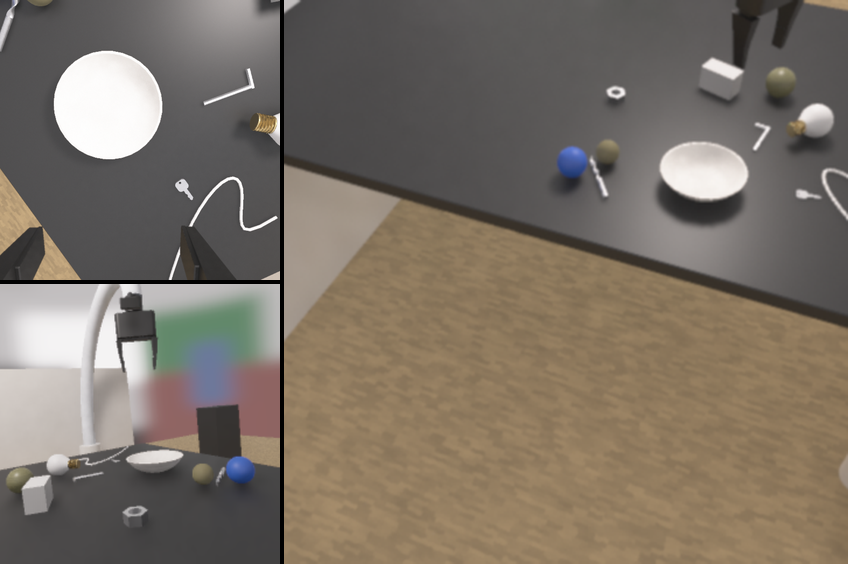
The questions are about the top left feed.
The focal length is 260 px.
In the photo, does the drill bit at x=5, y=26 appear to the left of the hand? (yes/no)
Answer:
yes
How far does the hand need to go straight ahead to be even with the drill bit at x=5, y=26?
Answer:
25.3 centimetres
